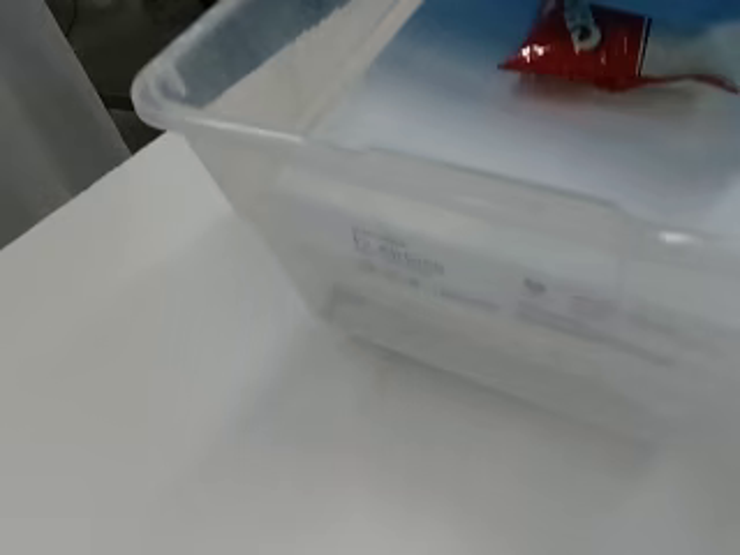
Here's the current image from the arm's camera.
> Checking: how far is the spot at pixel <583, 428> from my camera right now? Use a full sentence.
From where the picture was taken, the spot at pixel <583, 428> is about 36.0 centimeters away.
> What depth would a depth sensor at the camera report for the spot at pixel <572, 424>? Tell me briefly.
The spot at pixel <572, 424> sits 36.1 centimeters from the camera.
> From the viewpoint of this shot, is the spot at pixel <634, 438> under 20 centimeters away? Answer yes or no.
no
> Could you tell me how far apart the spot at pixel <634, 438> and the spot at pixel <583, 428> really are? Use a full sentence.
Measured in 3D, the distance from the spot at pixel <634, 438> to the spot at pixel <583, 428> is 2.4 centimeters.
